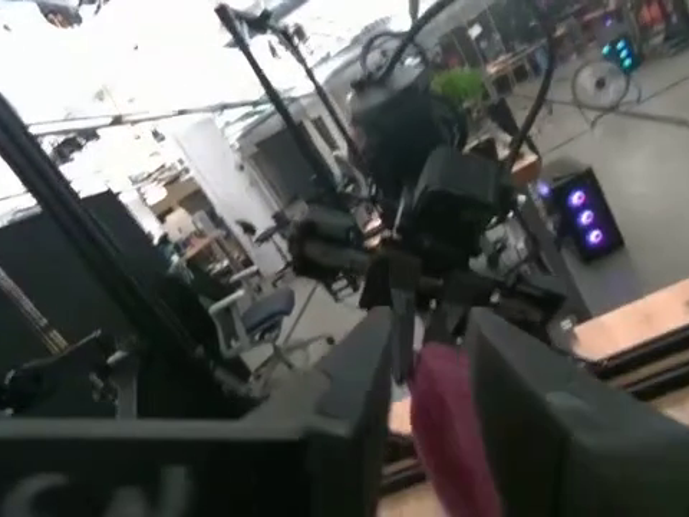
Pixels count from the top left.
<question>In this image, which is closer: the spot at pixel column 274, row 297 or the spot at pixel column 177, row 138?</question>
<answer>The spot at pixel column 274, row 297.</answer>
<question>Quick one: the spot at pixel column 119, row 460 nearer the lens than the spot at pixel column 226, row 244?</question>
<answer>Yes.</answer>
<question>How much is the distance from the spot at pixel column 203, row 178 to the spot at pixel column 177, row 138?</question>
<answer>0.39 metres.</answer>
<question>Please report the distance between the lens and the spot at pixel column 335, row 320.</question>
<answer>3.48 metres.</answer>
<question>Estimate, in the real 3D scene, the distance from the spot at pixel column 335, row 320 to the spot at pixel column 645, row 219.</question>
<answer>2.14 metres.</answer>
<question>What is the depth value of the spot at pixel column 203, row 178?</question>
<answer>4.17 metres.</answer>
